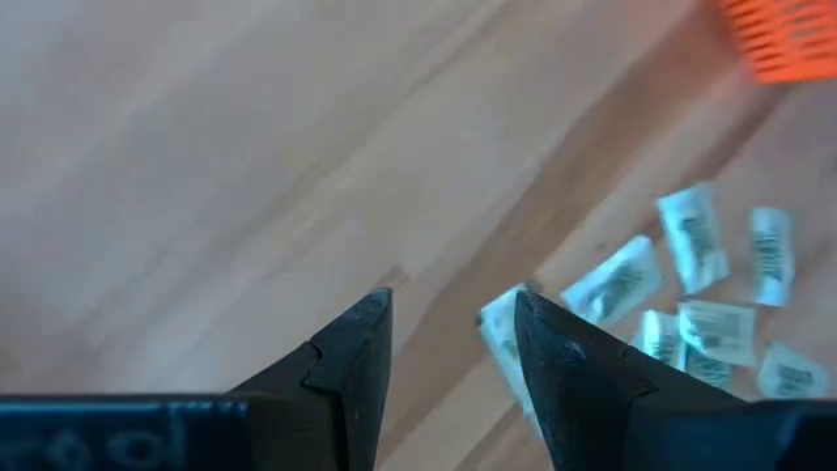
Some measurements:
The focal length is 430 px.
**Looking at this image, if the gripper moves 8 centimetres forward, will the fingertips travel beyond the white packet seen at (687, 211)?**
No

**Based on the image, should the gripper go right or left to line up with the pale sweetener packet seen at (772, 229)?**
Right

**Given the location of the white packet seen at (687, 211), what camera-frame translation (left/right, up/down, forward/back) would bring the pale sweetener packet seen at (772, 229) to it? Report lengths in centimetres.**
Left: 6.6 centimetres, then up: 1.0 centimetres, then back: 1.8 centimetres

